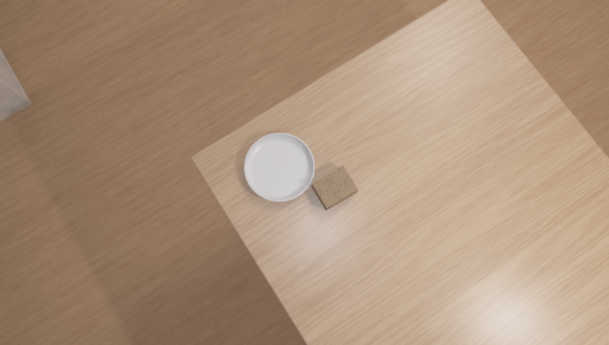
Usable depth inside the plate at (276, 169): 1.5 centimeters
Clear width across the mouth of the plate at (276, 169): 15.6 centimeters
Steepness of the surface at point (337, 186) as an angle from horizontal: 0°
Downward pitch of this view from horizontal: 77°
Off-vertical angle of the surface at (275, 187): 90°
